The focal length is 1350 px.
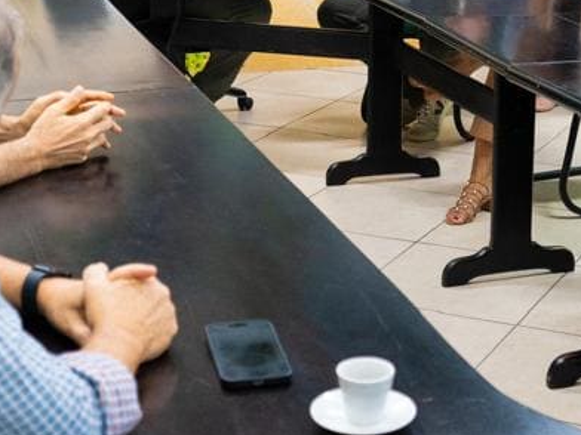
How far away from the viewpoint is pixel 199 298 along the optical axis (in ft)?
5.83

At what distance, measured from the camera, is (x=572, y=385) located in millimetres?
3137

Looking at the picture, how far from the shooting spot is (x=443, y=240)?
4.14m

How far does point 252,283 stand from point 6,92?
44 centimetres

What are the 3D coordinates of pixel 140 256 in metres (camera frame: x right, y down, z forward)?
(-0.20, 0.05, 1.92)

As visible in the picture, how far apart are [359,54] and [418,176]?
0.48m

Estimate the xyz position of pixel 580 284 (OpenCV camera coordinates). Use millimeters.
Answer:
(818, 194, 3773)

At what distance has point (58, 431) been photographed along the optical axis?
1.34 meters

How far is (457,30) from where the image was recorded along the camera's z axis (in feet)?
11.3

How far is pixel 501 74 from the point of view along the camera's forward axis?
3401 millimetres

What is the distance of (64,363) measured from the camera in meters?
1.42

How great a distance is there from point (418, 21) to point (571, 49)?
22.2 inches

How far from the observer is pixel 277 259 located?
1.90 meters

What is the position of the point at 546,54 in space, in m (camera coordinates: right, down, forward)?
(0.60, -0.39, 3.13)

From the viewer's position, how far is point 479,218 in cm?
432
